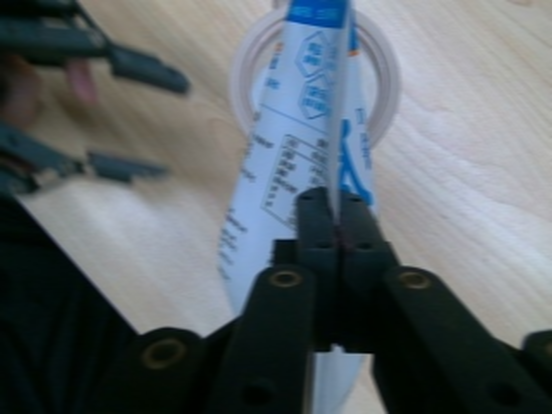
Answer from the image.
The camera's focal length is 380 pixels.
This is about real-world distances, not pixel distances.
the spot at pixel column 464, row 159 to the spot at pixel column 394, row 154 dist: 2 inches.
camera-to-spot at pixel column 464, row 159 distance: 10 inches.
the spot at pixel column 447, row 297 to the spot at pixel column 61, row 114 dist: 11 inches.
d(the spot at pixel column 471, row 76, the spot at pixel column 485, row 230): 4 inches.
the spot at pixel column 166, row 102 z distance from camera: 11 inches.
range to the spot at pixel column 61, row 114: 11 inches.
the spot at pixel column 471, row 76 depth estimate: 10 inches.
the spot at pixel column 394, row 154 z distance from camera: 10 inches.
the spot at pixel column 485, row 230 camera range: 10 inches.
